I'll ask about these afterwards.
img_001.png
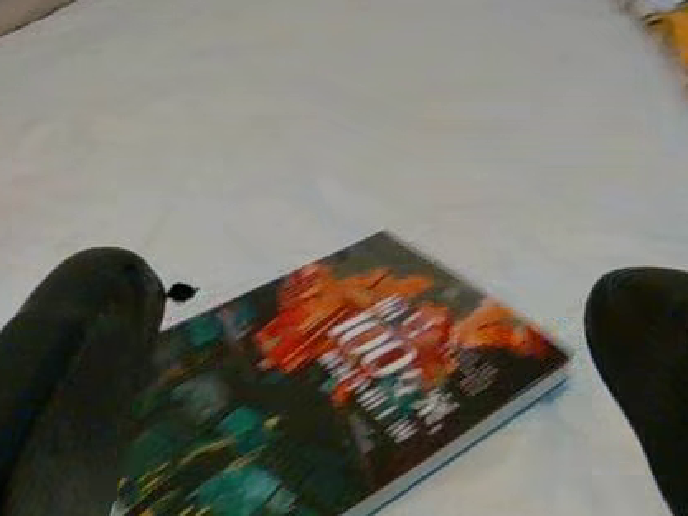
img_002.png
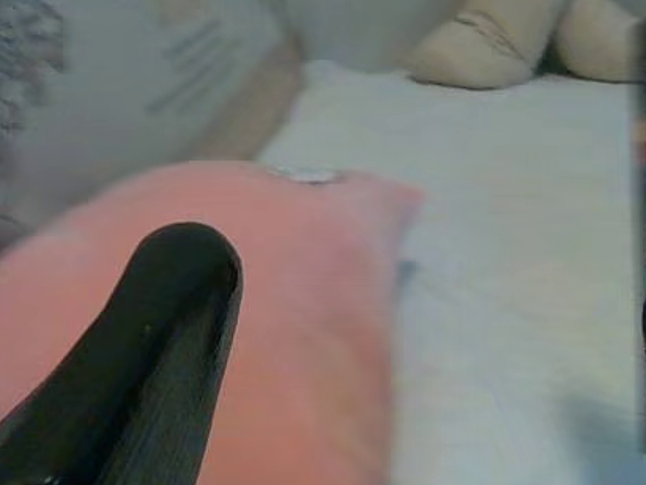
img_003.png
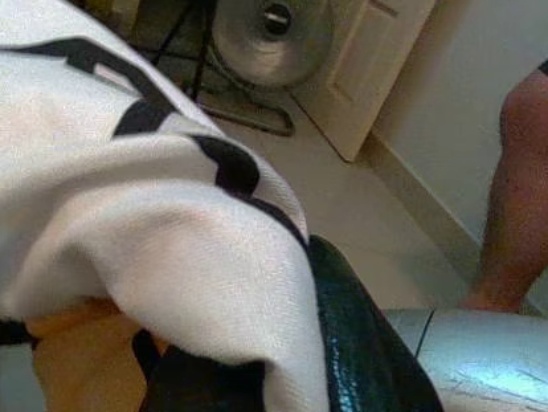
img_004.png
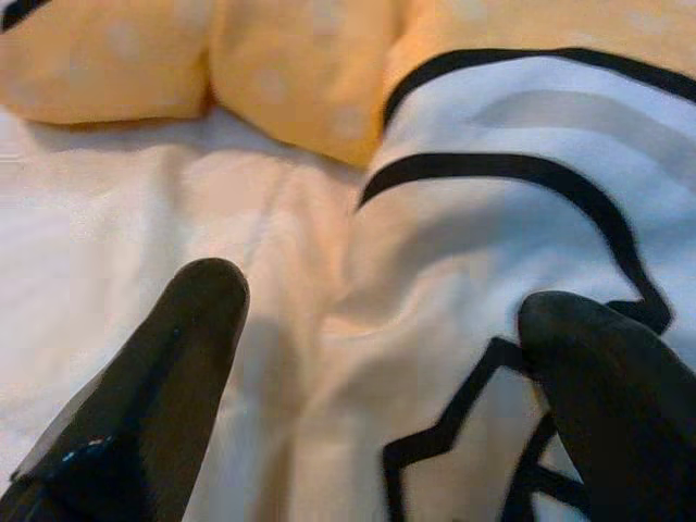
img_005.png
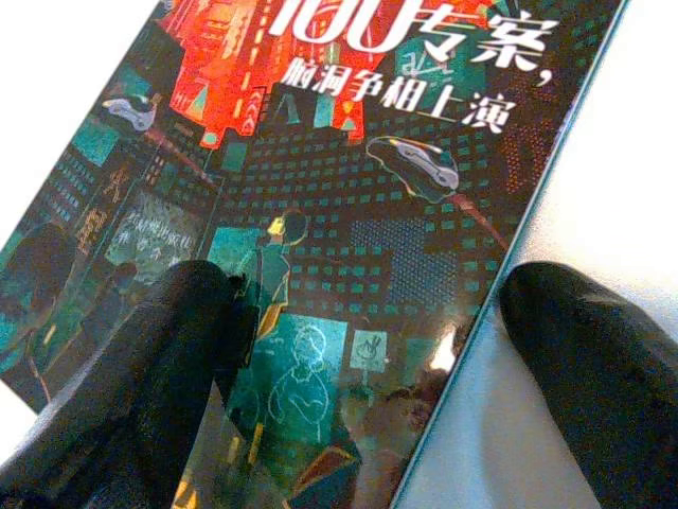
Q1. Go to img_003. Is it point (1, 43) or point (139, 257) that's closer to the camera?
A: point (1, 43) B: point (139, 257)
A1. B: point (139, 257)

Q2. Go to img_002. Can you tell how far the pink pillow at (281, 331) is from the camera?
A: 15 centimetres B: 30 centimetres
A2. B: 30 centimetres

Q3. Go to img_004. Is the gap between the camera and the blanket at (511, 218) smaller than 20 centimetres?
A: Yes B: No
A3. A: Yes

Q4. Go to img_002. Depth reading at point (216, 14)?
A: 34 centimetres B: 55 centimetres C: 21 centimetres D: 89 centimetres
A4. D: 89 centimetres

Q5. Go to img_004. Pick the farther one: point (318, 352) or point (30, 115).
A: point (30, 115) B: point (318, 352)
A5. A: point (30, 115)

